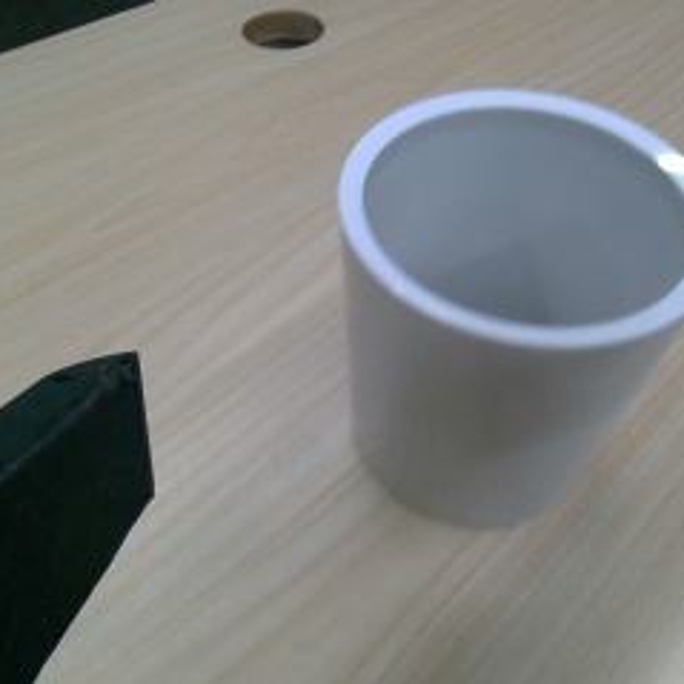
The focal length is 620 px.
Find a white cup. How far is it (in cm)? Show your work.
Position in the image: (530, 221)
Endpoints: (367, 461), (605, 111)
Apparent span = sqrt((605 - 367)^2 + (461 - 111)^2) = 423 px
Actual span ≈ 11.9 cm
Depth = focal length * actual span / apparent span = 620 * 11.9 / 423 = 17.4 cm
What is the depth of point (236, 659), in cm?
16.7
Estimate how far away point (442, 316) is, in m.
0.118
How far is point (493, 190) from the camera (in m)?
0.183
